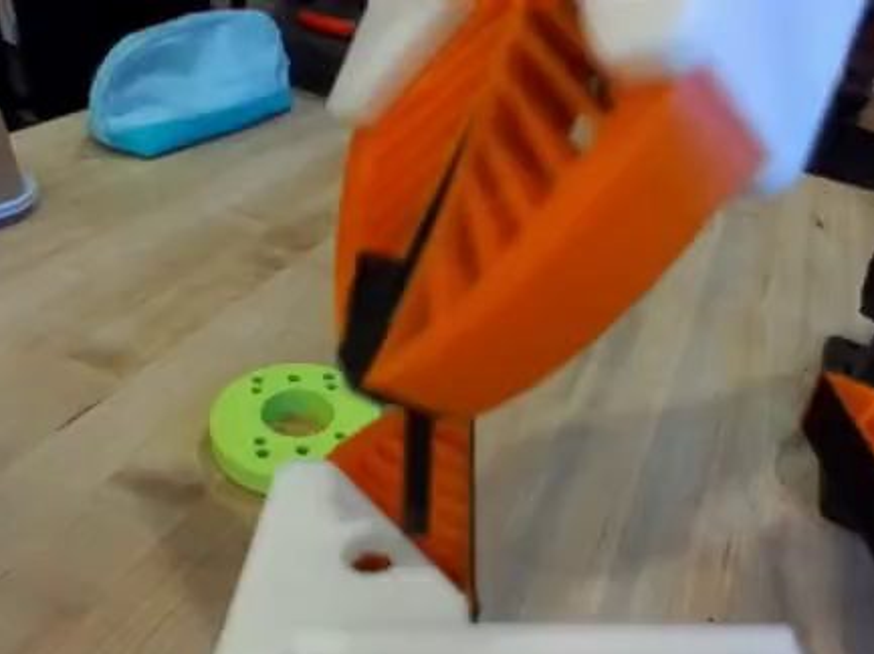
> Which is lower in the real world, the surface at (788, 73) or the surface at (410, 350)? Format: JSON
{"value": "surface at (410, 350)"}
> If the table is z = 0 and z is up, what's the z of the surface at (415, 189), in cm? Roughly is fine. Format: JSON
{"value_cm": 23}
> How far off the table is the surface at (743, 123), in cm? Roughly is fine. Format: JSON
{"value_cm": 26}
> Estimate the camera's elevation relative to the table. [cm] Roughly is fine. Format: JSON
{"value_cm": 28}
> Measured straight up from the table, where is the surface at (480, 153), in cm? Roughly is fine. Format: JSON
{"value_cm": 24}
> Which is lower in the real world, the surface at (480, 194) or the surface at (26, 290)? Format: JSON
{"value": "surface at (26, 290)"}
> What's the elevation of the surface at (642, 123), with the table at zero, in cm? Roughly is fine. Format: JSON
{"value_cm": 26}
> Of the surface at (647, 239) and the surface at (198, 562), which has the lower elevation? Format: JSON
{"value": "surface at (198, 562)"}
